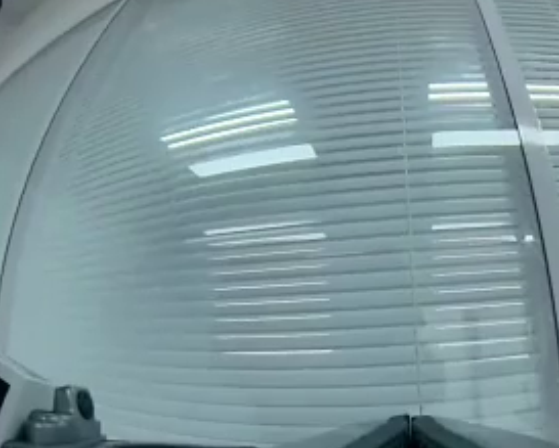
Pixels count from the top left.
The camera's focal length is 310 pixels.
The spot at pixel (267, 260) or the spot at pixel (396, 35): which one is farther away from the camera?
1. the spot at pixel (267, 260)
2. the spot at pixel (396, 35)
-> 2.
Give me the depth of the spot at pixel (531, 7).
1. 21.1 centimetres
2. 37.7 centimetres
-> 2.
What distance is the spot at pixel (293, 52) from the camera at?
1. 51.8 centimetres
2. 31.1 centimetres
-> 1.
